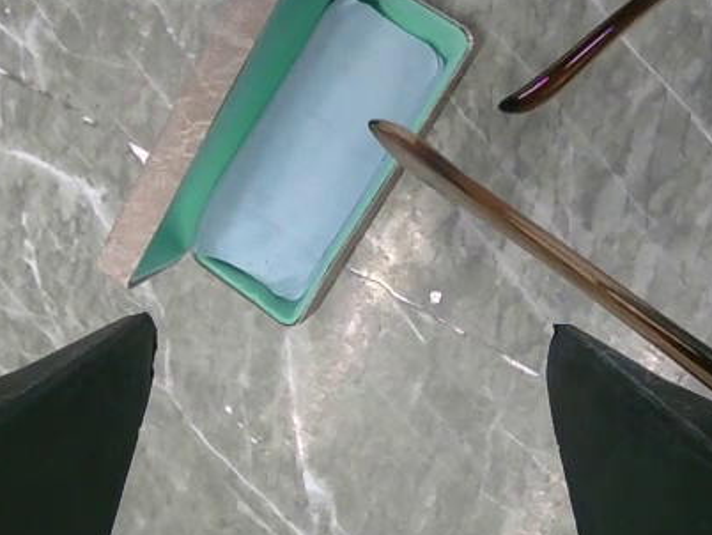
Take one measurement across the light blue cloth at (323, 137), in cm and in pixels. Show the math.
Physical size ≈ 13.7 cm
Endpoints: (243, 270), (393, 25)
Size in the image = √((393 − 243)² + (270 − 25)²) = 287 px
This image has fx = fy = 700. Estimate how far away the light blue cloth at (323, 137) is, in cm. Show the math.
Depth = focal length × physical size ÷ size in the image = 700 × 13.7 ÷ 287 = 33.4 cm
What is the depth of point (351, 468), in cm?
35.7
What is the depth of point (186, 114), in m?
0.259
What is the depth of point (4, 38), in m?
0.366
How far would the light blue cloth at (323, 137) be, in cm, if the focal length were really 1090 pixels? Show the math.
Depth = focal length × physical size ÷ size in the image = 1090 × 13.7 ÷ 287 = 52.0 cm
